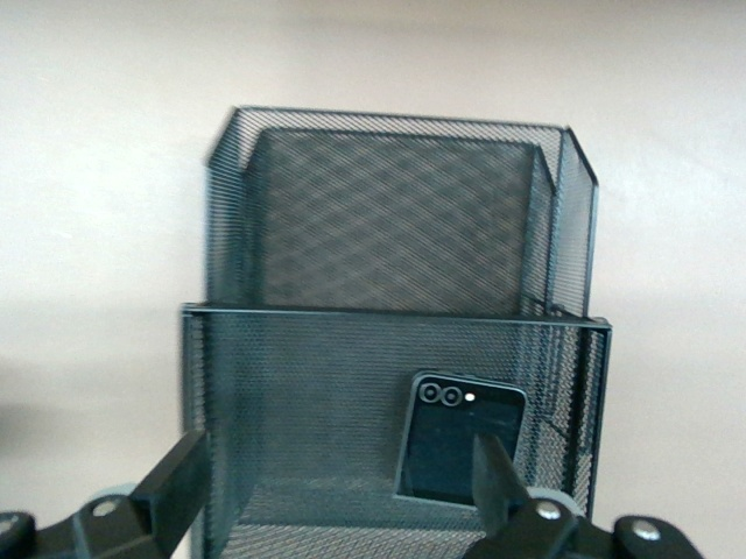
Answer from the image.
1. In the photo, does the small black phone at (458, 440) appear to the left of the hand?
No.
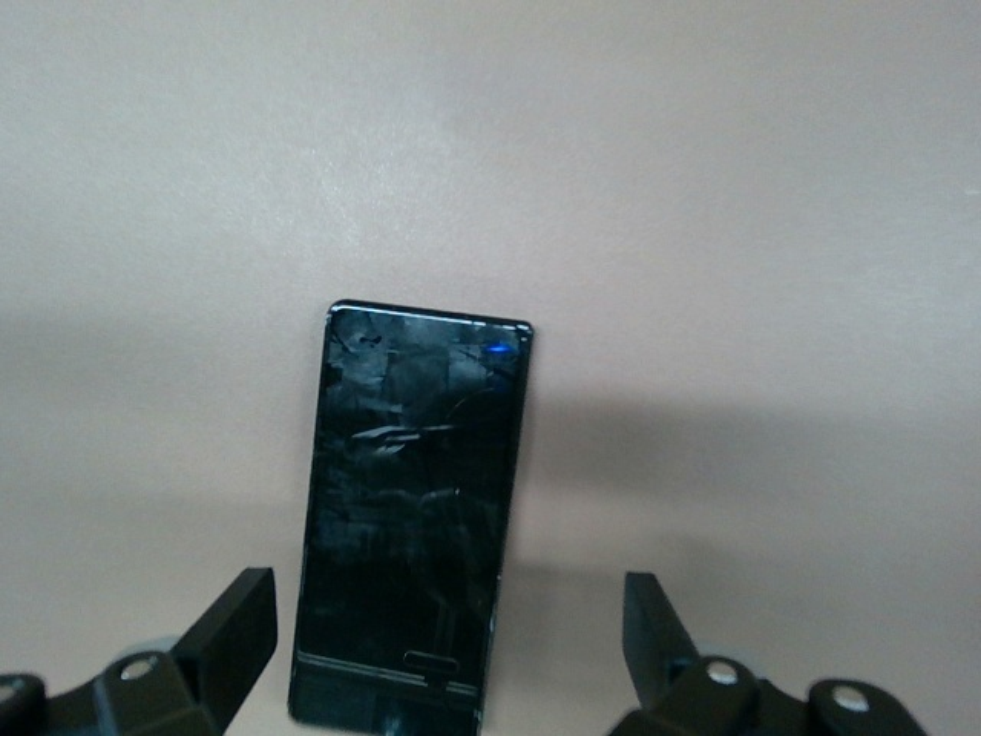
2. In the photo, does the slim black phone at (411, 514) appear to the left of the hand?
Yes.
